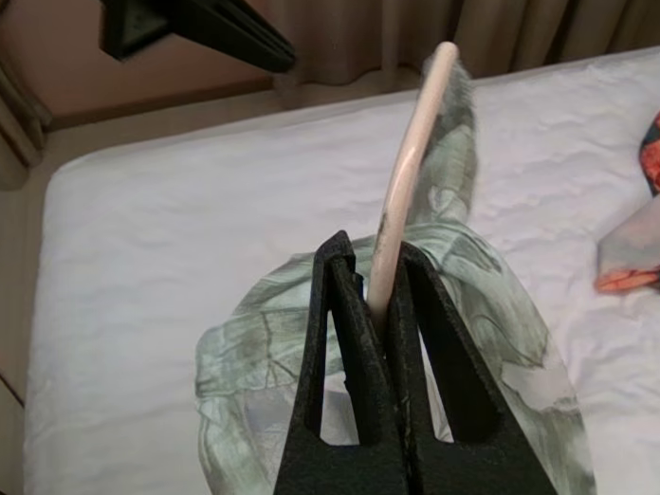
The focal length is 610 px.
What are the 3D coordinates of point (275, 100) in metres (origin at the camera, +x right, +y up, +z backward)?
(-0.186, 0.497, -2.098)

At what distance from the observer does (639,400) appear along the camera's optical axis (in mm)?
747

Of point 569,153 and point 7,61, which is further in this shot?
point 7,61

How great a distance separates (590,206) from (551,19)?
1071 mm

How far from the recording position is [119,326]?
0.83 metres

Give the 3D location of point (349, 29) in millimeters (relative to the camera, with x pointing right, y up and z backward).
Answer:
(61, 699, -2004)

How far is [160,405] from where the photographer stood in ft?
2.52

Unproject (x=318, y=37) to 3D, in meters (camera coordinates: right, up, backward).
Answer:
(-0.040, 0.683, -2.029)

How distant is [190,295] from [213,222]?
124mm

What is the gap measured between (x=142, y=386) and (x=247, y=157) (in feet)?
1.29

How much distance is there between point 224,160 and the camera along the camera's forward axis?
0.98m

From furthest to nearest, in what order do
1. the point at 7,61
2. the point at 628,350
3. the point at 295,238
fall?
the point at 7,61
the point at 295,238
the point at 628,350

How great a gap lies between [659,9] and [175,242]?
1.61m

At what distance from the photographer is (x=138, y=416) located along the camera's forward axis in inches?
29.98

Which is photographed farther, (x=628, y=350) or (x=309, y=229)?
(x=309, y=229)

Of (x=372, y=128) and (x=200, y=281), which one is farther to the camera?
(x=372, y=128)

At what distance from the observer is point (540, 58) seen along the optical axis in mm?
1847

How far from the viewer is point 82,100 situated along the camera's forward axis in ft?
6.17

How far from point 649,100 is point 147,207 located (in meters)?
0.83

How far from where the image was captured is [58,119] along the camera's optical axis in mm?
1880

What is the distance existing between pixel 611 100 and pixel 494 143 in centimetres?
22.3

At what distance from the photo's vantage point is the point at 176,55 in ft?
6.29

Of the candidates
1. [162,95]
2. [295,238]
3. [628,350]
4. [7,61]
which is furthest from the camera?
[162,95]
